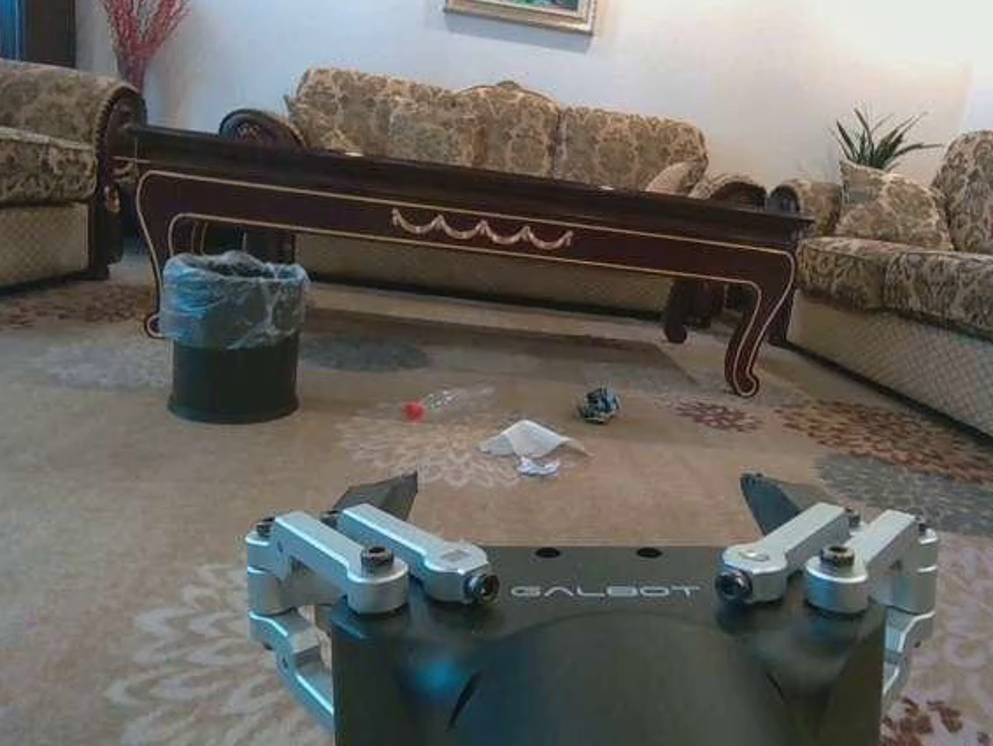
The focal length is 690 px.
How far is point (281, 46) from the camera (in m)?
3.57
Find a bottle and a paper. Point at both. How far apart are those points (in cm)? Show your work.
Bottle: pixel (448, 402), depth ≈ 139.4 cm
Paper: pixel (530, 439), depth ≈ 125.3 cm
Difference in the image plane ≈ 17.7 cm
Depth difference = 139.4 - 125.3 = 14.1 cm
Straight-line distance = √(difference in the image plane² + depth difference²) = √(17.7² + 14.1²) = 22.6 cm
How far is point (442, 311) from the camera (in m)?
2.62
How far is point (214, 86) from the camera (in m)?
3.56
